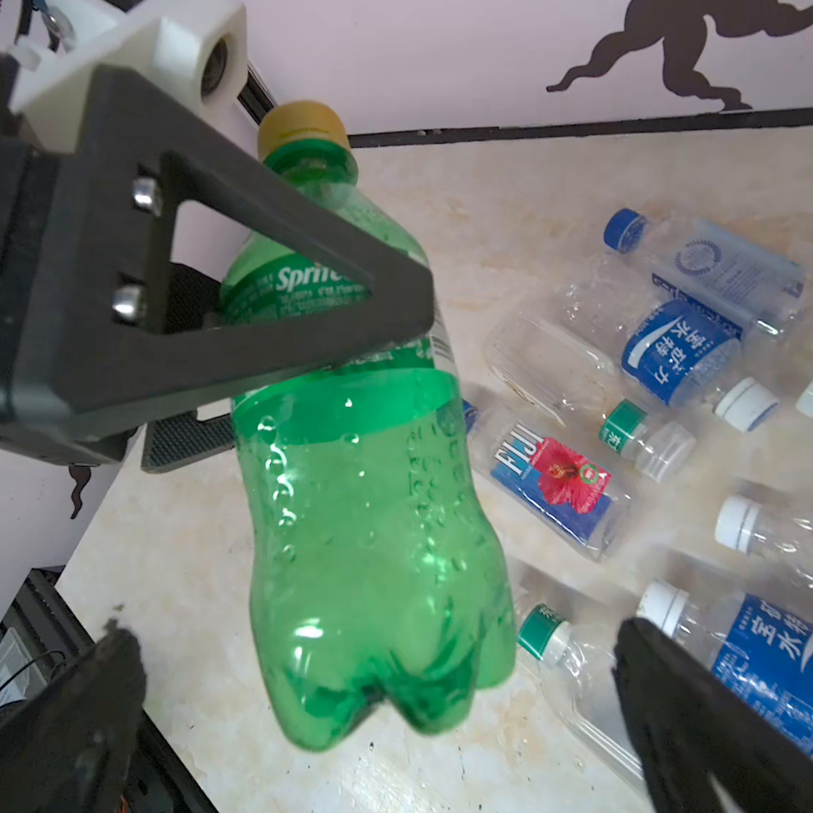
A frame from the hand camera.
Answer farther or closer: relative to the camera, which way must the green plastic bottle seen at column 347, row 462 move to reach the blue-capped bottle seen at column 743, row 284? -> farther
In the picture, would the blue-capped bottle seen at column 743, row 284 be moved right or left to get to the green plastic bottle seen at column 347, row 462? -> left
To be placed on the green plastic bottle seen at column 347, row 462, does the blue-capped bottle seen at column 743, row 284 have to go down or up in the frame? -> down
